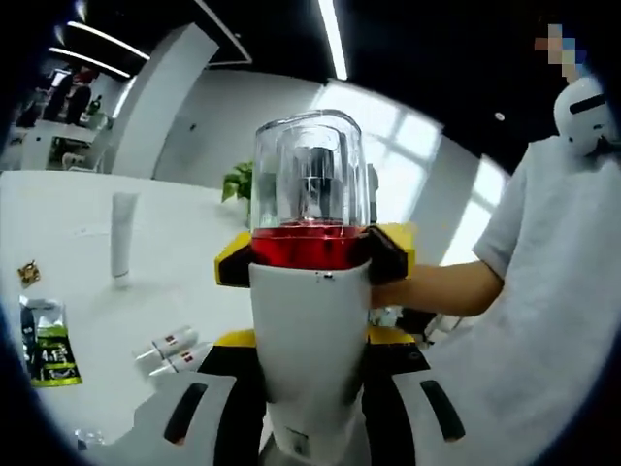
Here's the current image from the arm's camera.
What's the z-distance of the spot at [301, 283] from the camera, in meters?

approx. 0.065 m

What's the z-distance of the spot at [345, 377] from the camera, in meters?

approx. 0.070 m

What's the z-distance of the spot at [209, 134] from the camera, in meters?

approx. 2.468 m

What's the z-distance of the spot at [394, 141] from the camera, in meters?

approx. 2.237 m

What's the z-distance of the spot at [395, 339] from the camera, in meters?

approx. 0.083 m

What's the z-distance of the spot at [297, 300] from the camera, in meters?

approx. 0.065 m

